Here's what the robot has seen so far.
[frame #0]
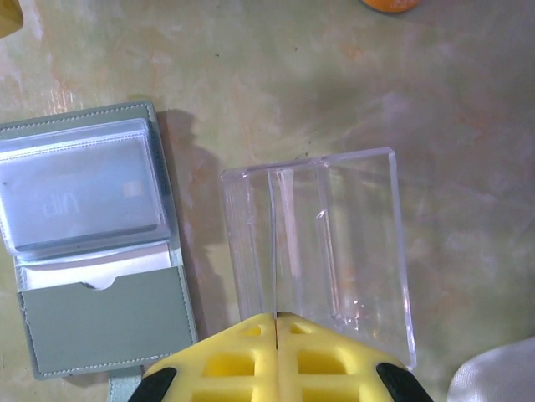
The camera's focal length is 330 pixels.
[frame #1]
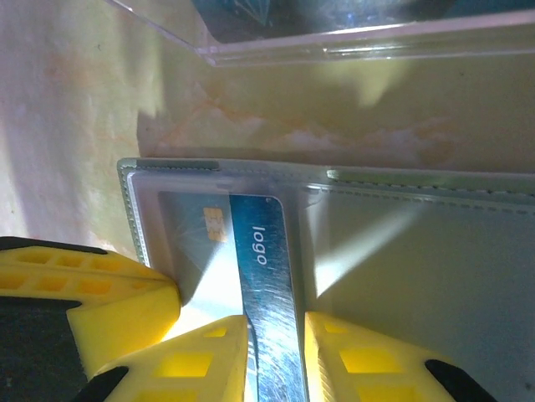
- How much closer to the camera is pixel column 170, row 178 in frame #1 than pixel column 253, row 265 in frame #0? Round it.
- 9 centimetres
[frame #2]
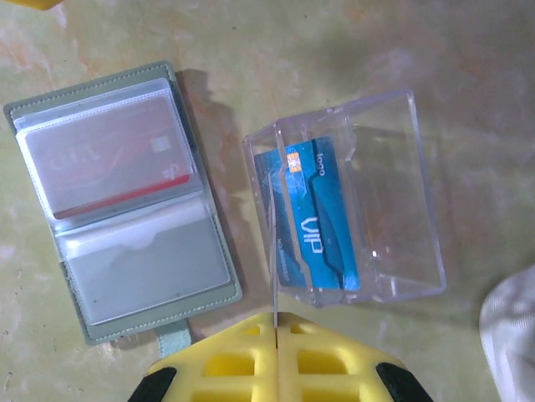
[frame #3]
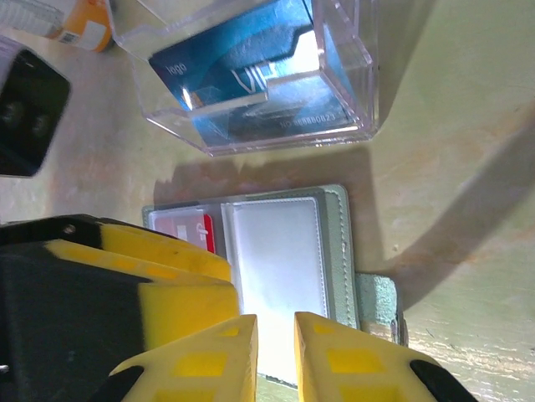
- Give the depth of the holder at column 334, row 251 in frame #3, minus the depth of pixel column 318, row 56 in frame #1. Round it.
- 7 centimetres
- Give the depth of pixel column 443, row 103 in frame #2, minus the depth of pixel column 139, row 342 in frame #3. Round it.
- 14 centimetres
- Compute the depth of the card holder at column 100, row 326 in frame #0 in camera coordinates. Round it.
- approximately 20 centimetres
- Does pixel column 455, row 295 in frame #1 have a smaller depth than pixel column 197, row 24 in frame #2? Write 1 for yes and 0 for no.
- 1
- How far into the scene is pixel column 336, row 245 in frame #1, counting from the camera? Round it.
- approximately 9 centimetres
